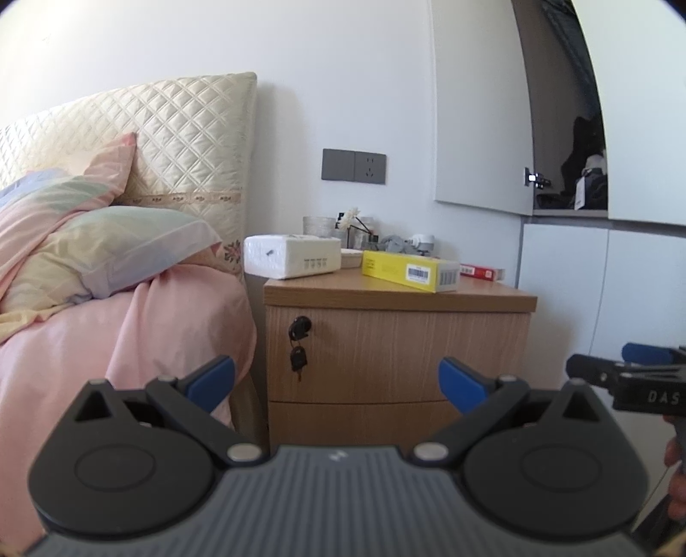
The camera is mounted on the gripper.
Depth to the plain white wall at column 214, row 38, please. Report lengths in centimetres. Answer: 68.7
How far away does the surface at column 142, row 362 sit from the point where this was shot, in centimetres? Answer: 23.3
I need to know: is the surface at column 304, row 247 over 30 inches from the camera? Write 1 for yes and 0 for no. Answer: 0
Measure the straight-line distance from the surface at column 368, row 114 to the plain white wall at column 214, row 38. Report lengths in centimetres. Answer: 54.5
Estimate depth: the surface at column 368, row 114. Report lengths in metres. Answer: 0.794
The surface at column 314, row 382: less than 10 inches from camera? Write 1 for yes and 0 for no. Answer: 0
